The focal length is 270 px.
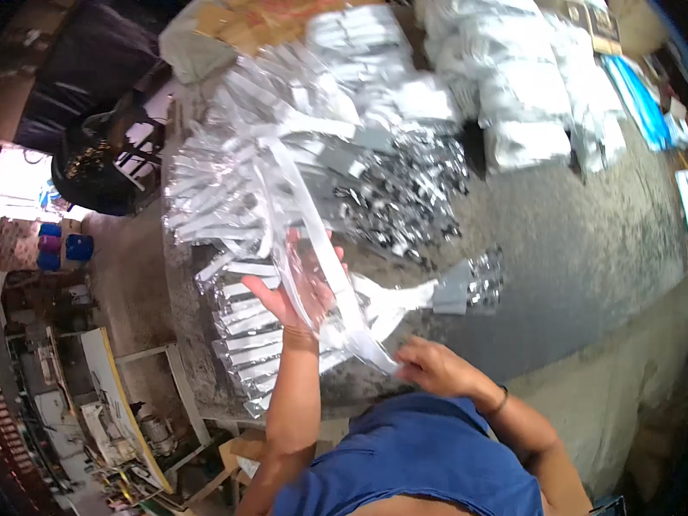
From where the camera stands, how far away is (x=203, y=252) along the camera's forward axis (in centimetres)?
68.8

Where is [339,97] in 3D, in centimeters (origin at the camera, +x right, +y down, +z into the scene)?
(-0.6, -31.5, 44.9)

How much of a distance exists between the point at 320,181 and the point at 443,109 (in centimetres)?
32.6

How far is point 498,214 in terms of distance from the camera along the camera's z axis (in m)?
0.52

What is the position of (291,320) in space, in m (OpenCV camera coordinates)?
(-0.082, 0.098, 0.404)

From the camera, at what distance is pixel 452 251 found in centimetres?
54.4

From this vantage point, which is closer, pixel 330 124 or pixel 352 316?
pixel 352 316

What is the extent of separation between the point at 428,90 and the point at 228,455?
6.248ft

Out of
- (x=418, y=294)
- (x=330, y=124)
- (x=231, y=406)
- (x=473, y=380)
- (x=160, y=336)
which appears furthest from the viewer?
(x=160, y=336)

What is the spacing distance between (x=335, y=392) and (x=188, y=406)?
1.36 metres

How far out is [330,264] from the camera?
0.37 m

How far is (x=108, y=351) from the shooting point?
34.50 inches

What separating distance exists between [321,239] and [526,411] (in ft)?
1.31

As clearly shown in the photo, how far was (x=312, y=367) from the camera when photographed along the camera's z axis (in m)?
0.40

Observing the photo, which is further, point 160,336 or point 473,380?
point 160,336

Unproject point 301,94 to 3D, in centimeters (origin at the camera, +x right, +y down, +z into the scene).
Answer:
(-8.3, -33.3, 45.6)

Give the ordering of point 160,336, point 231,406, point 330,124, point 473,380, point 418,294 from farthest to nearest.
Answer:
point 160,336 → point 231,406 → point 418,294 → point 330,124 → point 473,380

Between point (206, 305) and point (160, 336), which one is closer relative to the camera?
point (206, 305)

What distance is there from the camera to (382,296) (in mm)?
524

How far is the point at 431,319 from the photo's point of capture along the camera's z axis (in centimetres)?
54.0

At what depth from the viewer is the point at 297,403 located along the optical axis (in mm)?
366

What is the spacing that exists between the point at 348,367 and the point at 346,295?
282mm

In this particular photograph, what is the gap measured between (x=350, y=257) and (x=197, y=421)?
5.253 feet
